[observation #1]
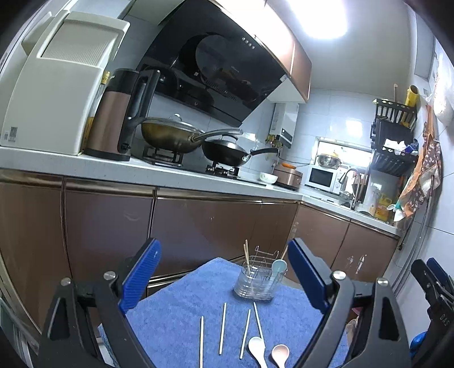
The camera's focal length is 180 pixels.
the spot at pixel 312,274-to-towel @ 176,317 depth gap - 10.7 in
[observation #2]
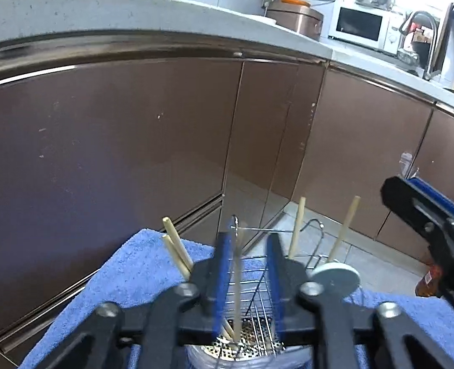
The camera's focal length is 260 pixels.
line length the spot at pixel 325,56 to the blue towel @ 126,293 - 35.5 in
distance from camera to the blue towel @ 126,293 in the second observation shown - 11.7 in
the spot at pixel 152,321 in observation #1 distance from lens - 12.1 in
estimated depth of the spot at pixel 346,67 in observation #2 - 32.4 in
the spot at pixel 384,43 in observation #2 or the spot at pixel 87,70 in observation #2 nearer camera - the spot at pixel 87,70 in observation #2
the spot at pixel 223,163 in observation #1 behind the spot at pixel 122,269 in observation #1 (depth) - 36.7 in
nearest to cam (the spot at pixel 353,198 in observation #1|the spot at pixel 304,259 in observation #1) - the spot at pixel 304,259 in observation #1
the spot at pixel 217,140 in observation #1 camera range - 38.7 in
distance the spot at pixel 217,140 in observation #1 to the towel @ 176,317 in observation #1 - 34.9 in
